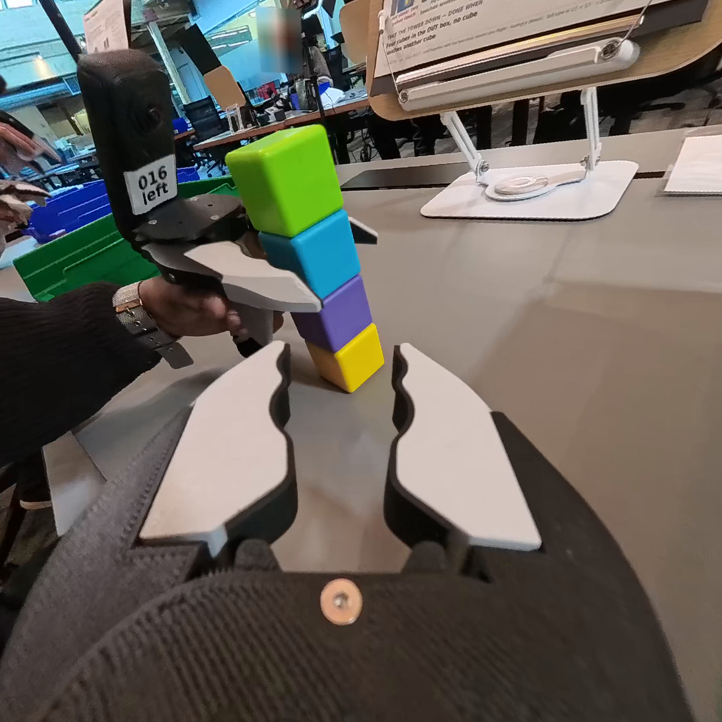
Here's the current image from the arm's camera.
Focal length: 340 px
In camera coordinates, the purple cube at pixel <339, 312> has a depth of 22.1cm.
In camera coordinates, the grey table at pixel <554, 310> has a depth of 28.4cm.
In camera coordinates, the white stand at pixel <527, 191> has a depth of 44.1cm.
In camera coordinates, the point at <319, 445> has a depth of 23.5cm.
In camera coordinates, the yellow cube at pixel <353, 356> has a depth of 24.6cm.
In camera coordinates, the point at <252, 322> has a depth of 21.4cm.
As far as I can tell, the point at <91, 79> is 16.7cm from the camera.
